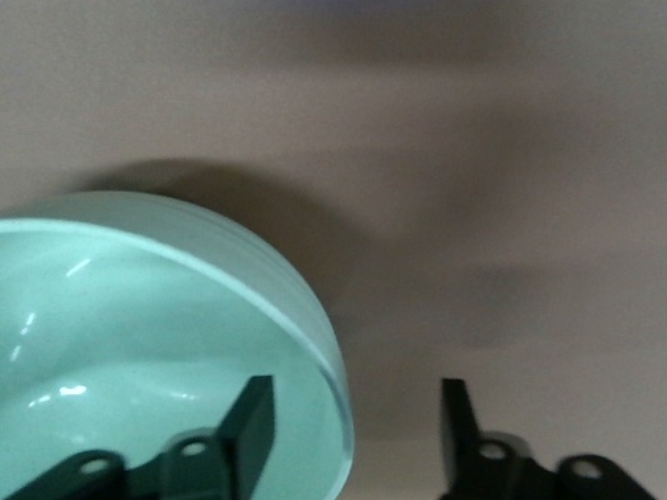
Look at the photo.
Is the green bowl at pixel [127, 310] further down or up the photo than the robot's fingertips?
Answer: up
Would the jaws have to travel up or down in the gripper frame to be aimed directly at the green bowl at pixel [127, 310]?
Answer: up
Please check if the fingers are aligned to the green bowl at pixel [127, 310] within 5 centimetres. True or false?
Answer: false
